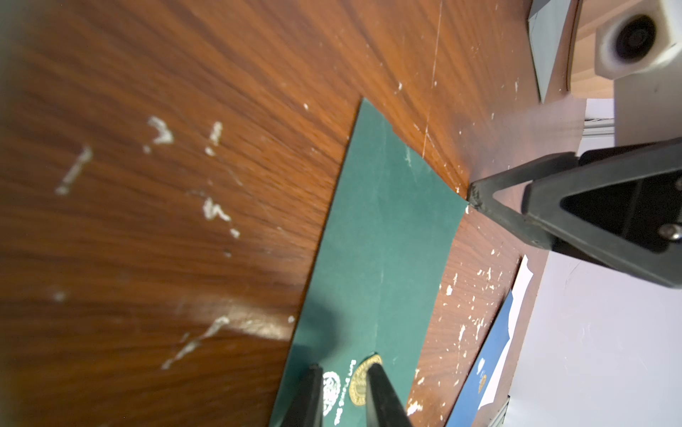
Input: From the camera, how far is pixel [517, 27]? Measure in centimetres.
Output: Pixel [517, 27] sits about 17.7 centimetres away.
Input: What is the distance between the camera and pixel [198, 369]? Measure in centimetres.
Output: Roughly 6.4 centimetres.
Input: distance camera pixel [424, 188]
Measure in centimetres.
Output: Around 12.9 centimetres.
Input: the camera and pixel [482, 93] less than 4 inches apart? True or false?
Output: false
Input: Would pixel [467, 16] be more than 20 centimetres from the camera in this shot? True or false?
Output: false
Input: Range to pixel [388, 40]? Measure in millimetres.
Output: Depth: 89 millimetres.
